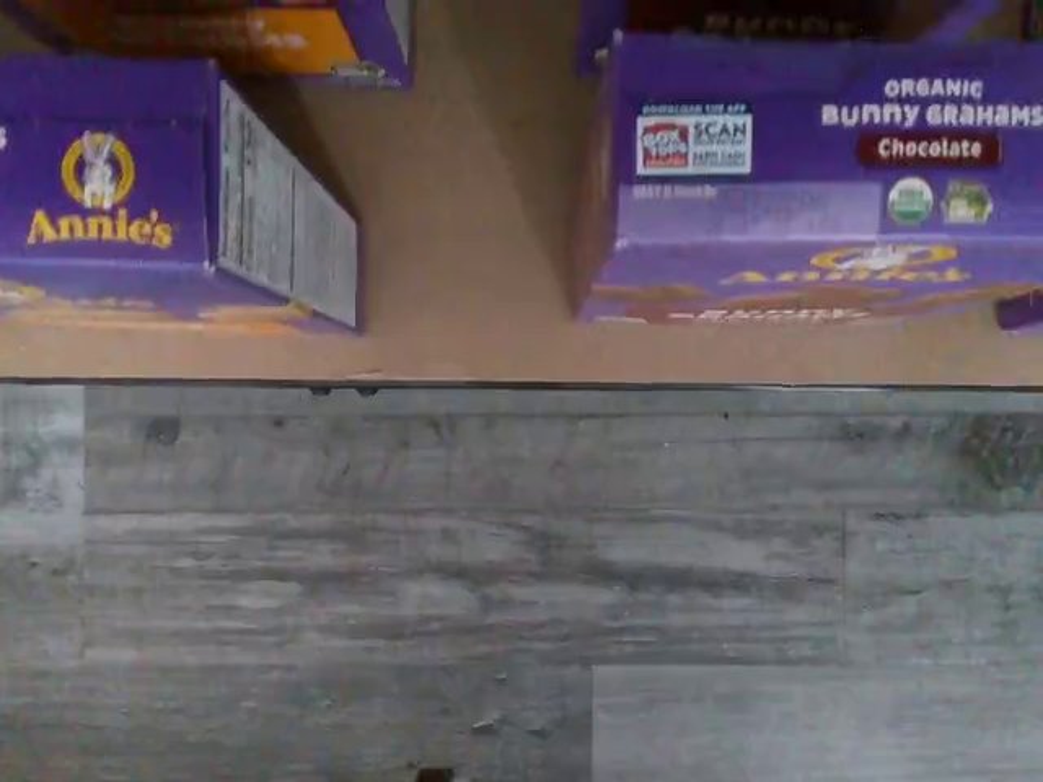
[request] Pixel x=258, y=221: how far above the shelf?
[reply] 165 millimetres
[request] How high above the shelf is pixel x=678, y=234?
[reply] 202 millimetres
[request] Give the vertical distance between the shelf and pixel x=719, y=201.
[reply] 203 millimetres
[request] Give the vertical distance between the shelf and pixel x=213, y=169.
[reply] 198 millimetres
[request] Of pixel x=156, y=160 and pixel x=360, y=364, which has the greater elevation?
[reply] pixel x=156, y=160
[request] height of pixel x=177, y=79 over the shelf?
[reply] 200 millimetres
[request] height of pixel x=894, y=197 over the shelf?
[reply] 204 millimetres
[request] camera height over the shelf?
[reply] 417 millimetres
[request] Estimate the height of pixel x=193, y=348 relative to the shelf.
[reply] 0 millimetres
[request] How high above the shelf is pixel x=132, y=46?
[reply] 45 millimetres
